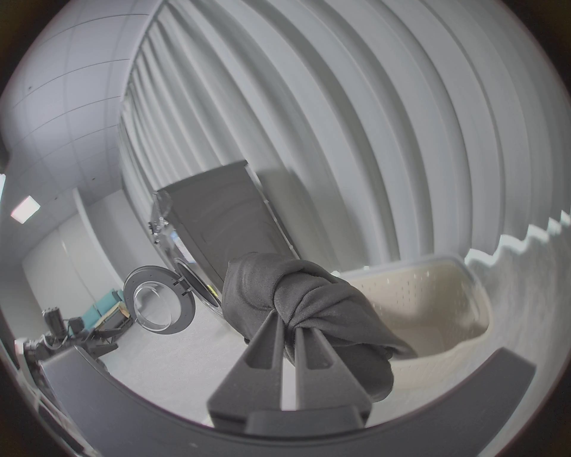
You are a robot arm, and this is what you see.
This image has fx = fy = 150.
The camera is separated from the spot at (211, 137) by 78.7 centimetres.
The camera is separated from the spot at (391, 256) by 68.2 centimetres.
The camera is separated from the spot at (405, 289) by 37.1 centimetres.
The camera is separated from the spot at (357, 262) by 82.2 centimetres.
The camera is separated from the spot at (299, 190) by 77.8 centimetres.
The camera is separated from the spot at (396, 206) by 58.6 centimetres.
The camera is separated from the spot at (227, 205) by 53.8 centimetres.
